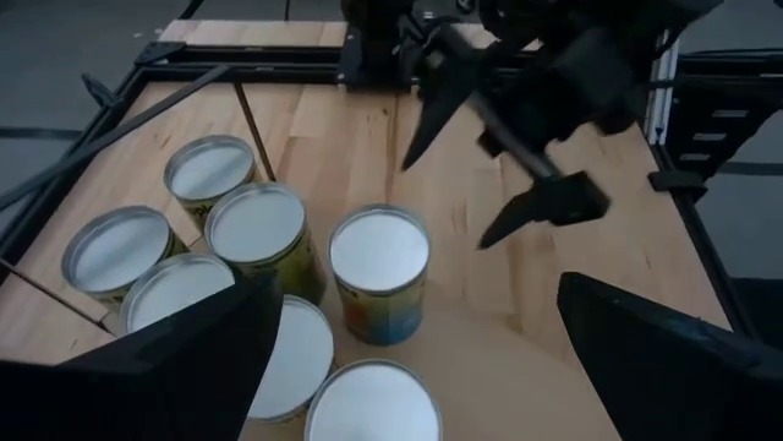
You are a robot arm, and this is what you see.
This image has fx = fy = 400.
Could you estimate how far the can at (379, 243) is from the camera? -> The can at (379, 243) sits about 10.2 inches away.
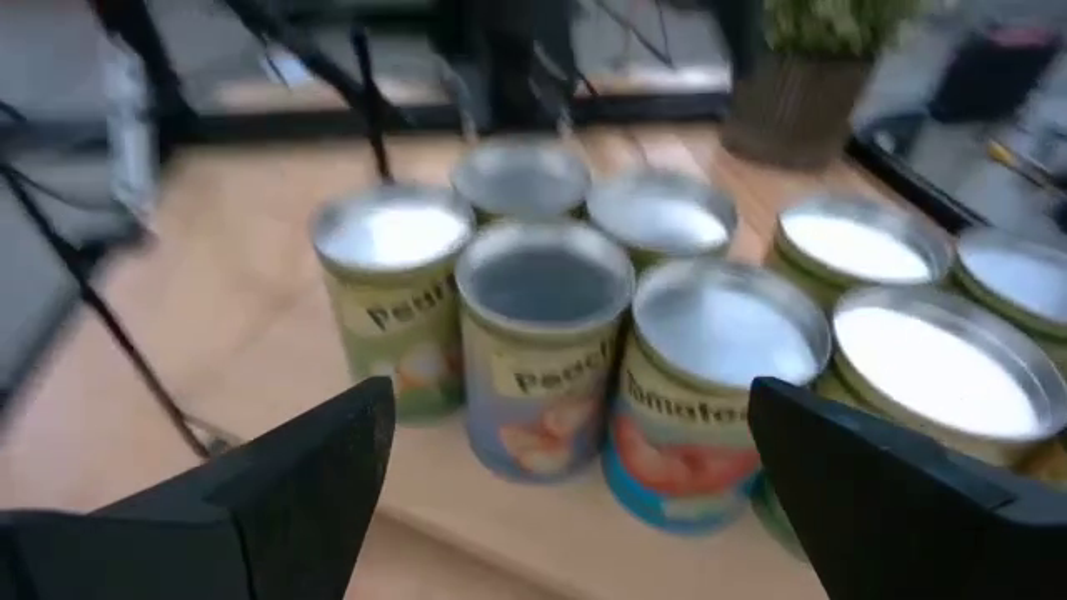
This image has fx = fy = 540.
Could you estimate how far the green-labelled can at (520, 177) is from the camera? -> The green-labelled can at (520, 177) sits about 10.2 inches away.
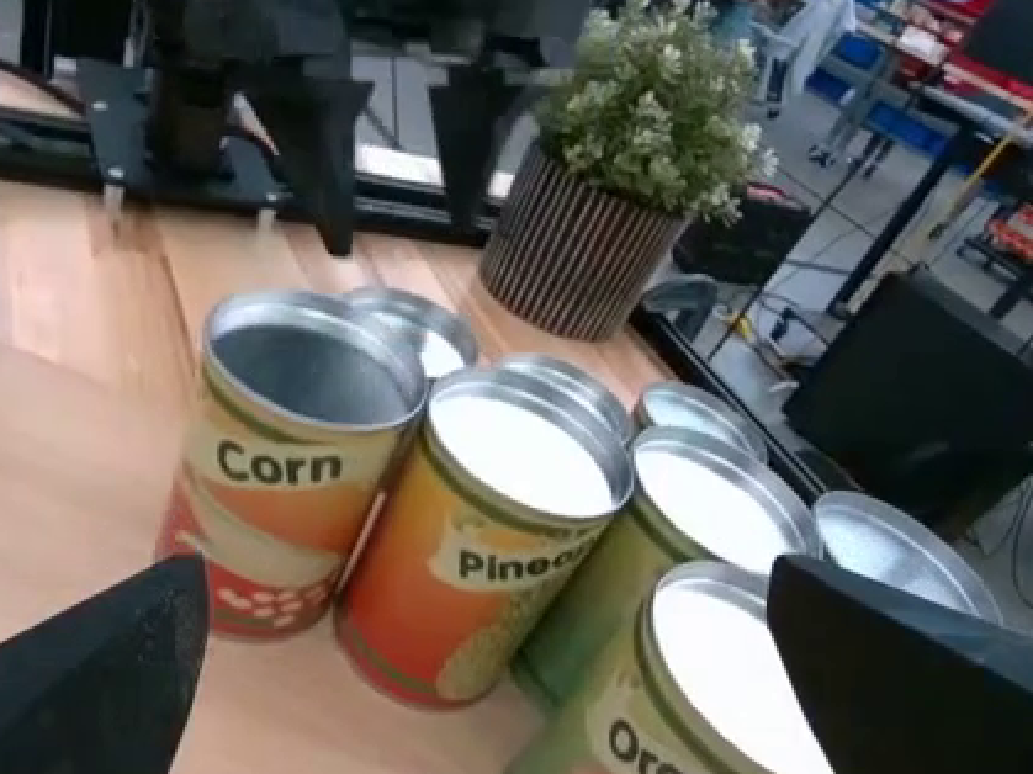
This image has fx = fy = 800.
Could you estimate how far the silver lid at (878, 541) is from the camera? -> The silver lid at (878, 541) sits about 11.0 inches away.
